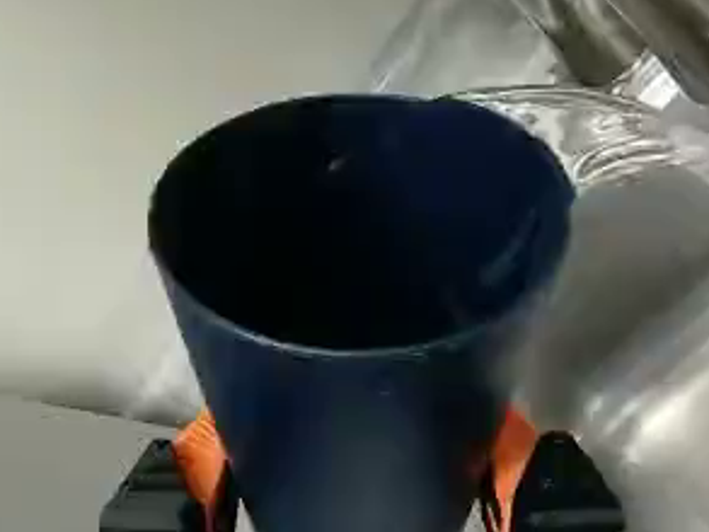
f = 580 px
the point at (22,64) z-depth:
0.395 metres.
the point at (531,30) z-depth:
0.459 metres.
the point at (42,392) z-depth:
0.566 metres.
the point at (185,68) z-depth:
0.431 metres.
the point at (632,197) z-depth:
0.411 metres.
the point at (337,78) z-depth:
0.471 metres.
